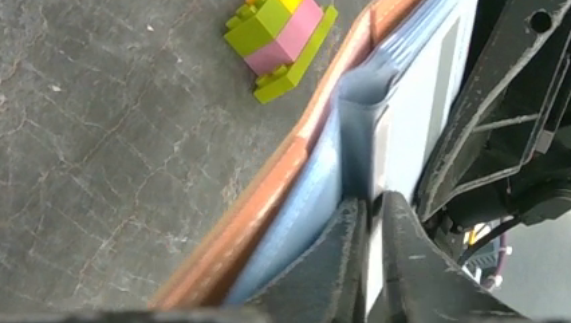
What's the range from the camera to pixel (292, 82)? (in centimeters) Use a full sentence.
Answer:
From where the picture was taken, pixel (292, 82) is about 37.3 centimeters away.
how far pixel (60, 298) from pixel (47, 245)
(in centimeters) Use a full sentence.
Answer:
Going straight from pixel (60, 298) to pixel (47, 245) covers 2.3 centimeters.
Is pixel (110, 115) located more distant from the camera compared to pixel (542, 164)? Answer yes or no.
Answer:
no
